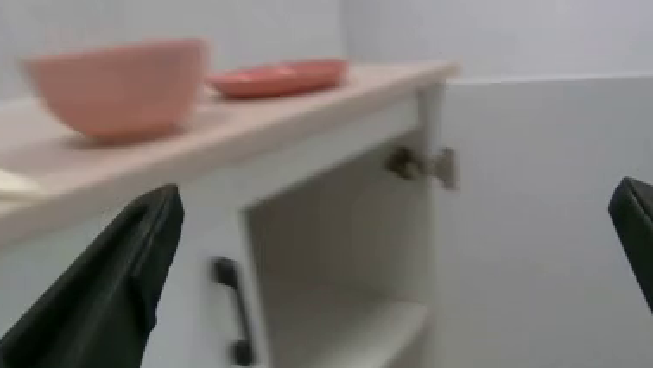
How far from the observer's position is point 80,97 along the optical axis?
0.450 meters

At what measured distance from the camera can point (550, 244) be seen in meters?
0.750

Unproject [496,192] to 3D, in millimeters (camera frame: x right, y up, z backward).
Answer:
(233, -12, -766)

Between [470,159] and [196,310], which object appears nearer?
[196,310]

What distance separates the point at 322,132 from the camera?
62.1cm

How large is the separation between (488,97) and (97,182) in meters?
0.515

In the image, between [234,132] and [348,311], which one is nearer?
[234,132]

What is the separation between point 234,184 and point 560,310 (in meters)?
0.512

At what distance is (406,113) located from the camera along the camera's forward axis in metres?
0.782

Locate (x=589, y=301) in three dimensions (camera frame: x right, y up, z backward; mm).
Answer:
(361, -161, -744)

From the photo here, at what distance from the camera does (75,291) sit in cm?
9.9

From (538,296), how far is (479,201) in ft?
0.527

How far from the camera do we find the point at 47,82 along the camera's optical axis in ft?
1.451

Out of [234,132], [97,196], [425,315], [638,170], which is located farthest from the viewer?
[425,315]

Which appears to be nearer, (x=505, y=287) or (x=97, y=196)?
(x=97, y=196)

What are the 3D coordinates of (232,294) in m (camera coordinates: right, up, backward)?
(-0.087, -0.104, -0.527)

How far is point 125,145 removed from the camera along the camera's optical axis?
500mm

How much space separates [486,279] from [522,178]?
16.0 cm

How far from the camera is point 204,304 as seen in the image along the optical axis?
50.1cm

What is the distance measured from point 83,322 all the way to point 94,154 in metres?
0.413

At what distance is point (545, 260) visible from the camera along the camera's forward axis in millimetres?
757

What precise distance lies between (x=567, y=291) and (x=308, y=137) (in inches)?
16.98

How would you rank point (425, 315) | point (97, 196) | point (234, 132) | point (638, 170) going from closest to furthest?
point (97, 196) → point (234, 132) → point (638, 170) → point (425, 315)
